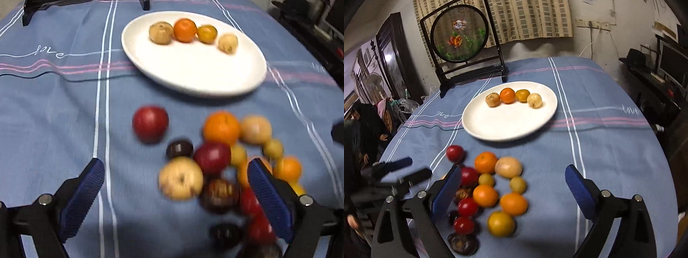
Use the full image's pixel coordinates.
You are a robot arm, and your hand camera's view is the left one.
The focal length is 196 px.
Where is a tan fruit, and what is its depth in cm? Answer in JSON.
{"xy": [161, 32], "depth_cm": 32.5}
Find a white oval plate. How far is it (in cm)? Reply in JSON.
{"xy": [207, 75], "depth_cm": 30.8}
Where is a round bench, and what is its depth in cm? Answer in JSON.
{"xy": [15, 126], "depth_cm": 19.2}
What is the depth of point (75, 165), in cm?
18.0
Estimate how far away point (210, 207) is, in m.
0.162
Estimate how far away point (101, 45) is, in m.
0.328
